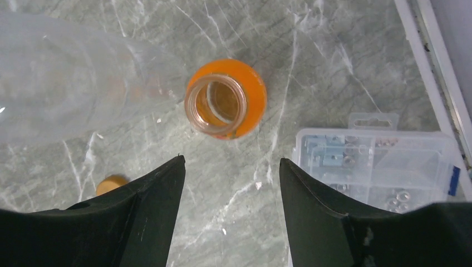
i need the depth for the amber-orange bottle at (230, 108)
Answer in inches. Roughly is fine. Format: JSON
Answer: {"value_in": 10}
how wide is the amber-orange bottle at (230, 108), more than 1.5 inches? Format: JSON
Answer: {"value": true}
